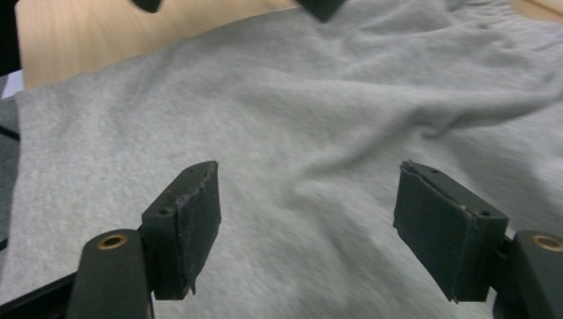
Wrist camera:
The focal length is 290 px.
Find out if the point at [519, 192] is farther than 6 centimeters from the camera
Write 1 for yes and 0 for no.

1

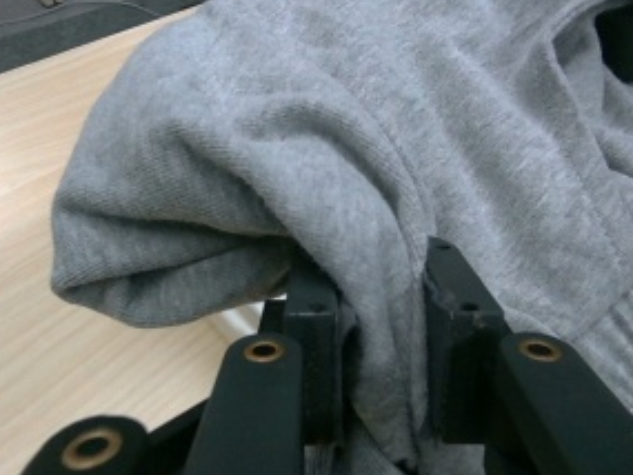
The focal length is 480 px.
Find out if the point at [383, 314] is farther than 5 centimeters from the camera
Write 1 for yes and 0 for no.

1

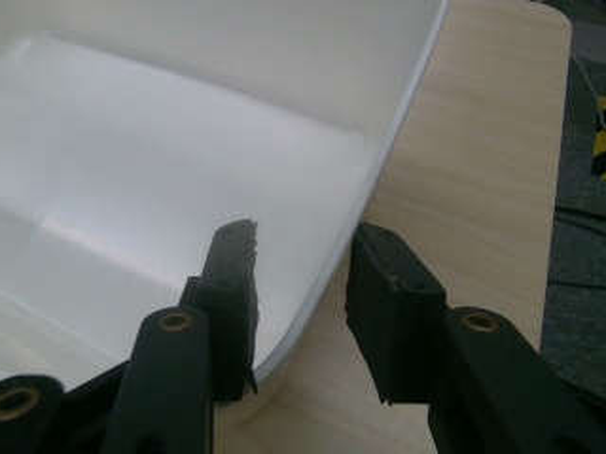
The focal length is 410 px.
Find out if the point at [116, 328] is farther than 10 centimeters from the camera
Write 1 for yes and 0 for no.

1

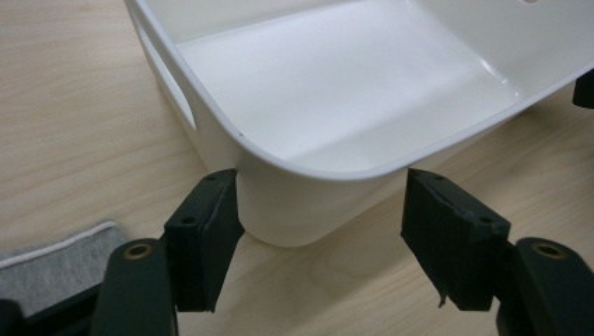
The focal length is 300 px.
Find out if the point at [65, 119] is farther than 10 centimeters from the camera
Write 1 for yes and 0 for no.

1

